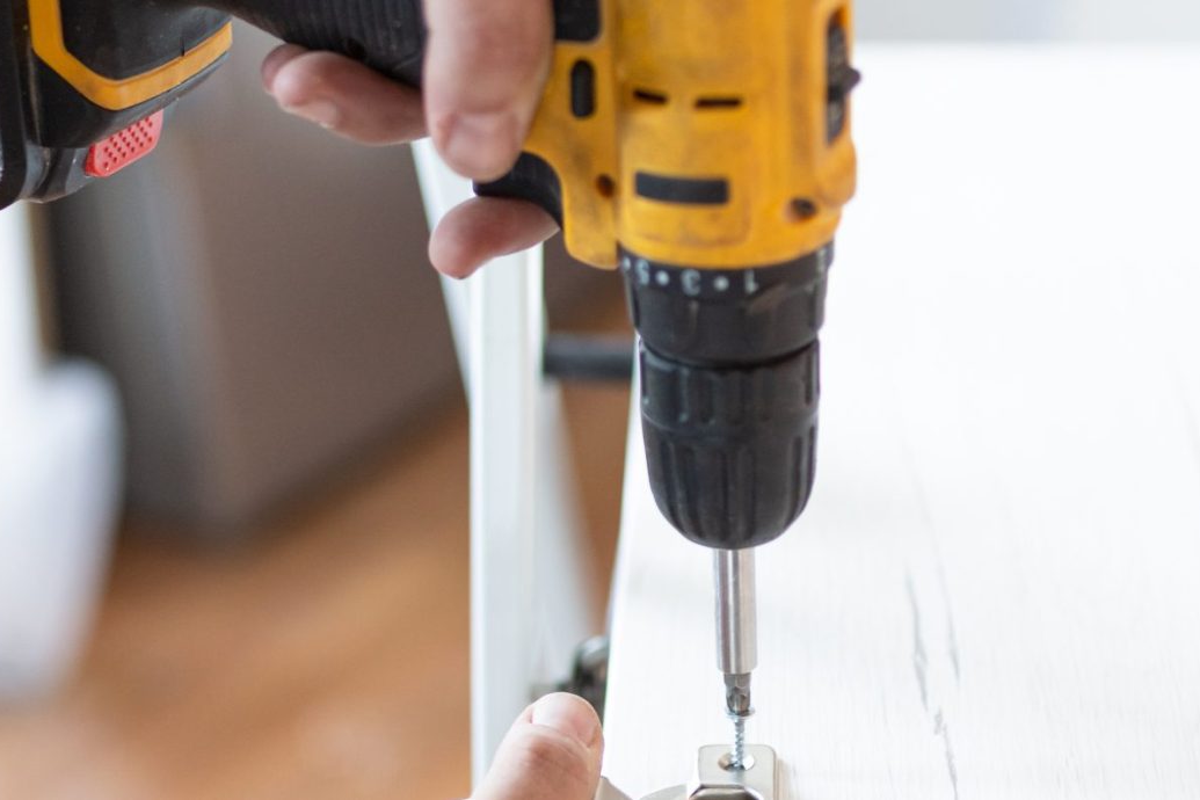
In this image, is the drill chuck narrower than 2.4 inches? (yes/no) Yes
